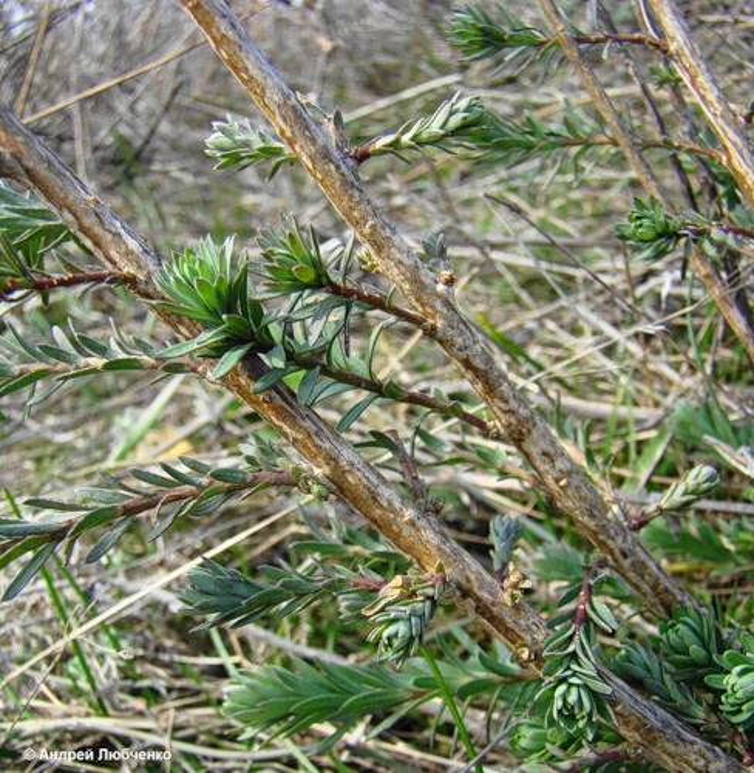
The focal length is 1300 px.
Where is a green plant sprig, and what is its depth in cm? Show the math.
Pixel: (564, 143)
Opposite edges: (478, 139), (719, 152)
Span in pixels = √((719 - 478)² + (152 - 139)²) = 241 px
Actual span ≈ 5.7 cm
Distance = focal length · actual span / span in pixels = 1300 · 5.7 / 241 = 30.7 cm
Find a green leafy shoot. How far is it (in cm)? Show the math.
Pixel: (320, 698)
Opposite edges: (223, 705), (436, 690)
Span in pixels = √((436 - 223)² + (705 - 690)²) = 214 px
Actual span ≈ 4.7 cm
Distance = focal length · actual span / span in pixels = 1300 · 4.7 / 214 = 28.6 cm
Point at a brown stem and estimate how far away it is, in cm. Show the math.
Pixel: (377, 303)
Opposite edges: (329, 283), (430, 331)
Span in pixels = √((430 - 329)² + (331 - 283)²) = 112 px
Actual span ≈ 2.0 cm
Distance = focal length · actual span / span in pixels = 1300 · 2.0 / 112 = 23.2 cm
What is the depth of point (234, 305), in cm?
22.4
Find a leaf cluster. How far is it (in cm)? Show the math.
Pixel: (577, 664)
Opposite edges: (570, 733), (587, 577)
Span in pixels = √((587 - 570)² + (733 - 577)²) = 157 px
Actual span ≈ 2.8 cm
Distance = focal length · actual span / span in pixels = 1300 · 2.8 / 157 = 23.2 cm
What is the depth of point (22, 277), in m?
0.23
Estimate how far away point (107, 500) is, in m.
0.23
